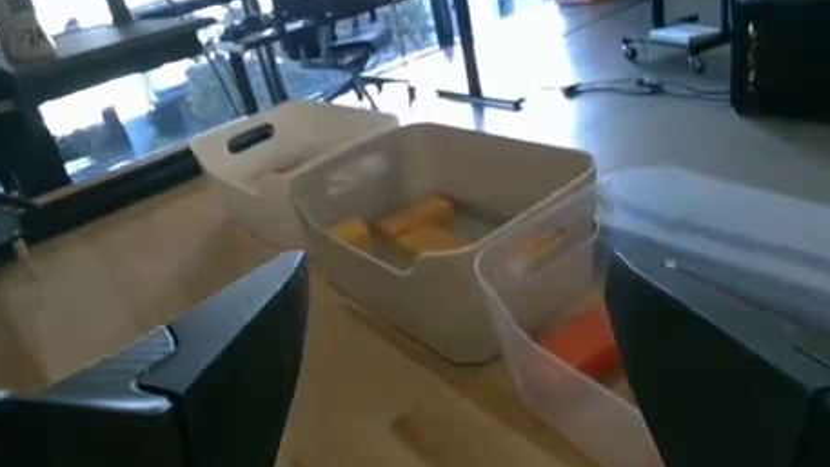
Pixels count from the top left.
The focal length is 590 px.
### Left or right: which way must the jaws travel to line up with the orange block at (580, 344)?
right

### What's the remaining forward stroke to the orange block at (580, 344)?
6.3in

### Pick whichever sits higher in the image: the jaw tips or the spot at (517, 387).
the jaw tips

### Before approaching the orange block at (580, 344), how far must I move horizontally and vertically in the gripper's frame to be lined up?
3.1in to the right; 5.3in down

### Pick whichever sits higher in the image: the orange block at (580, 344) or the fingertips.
the fingertips

